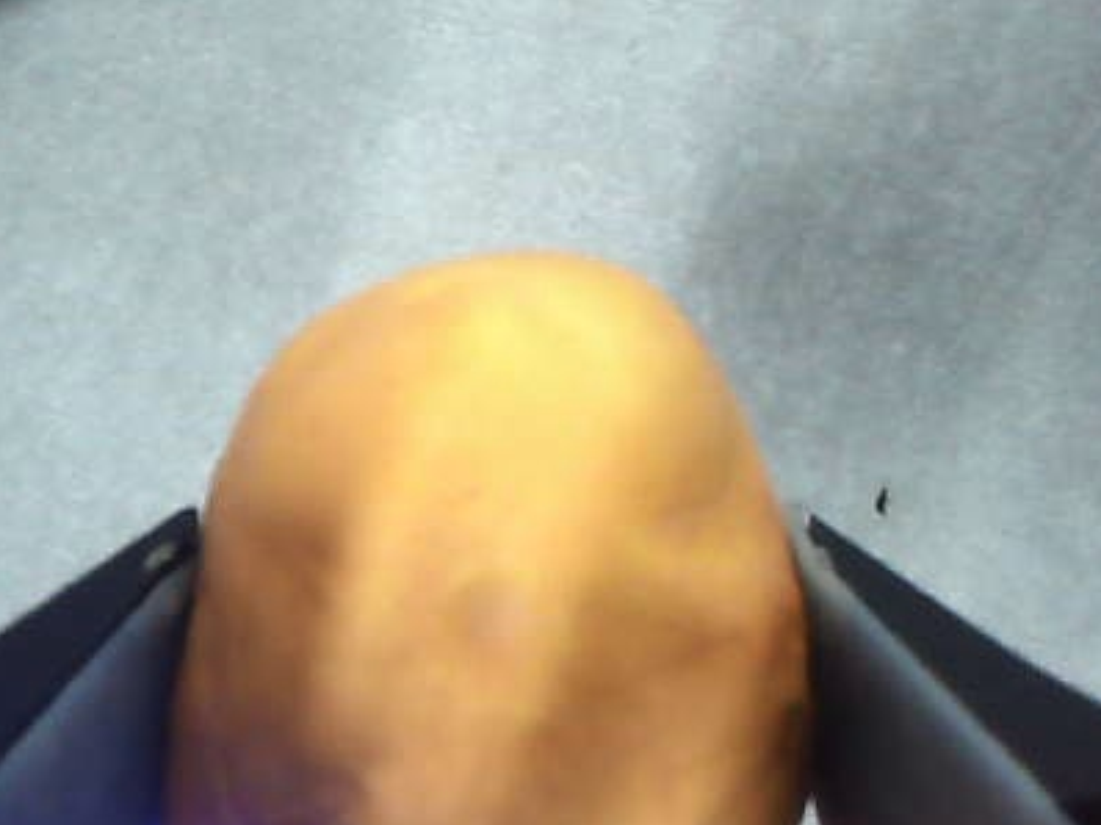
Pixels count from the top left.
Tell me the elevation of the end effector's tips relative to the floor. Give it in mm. 145mm
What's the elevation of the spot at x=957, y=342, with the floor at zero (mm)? 0mm
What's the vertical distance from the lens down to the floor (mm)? 280mm
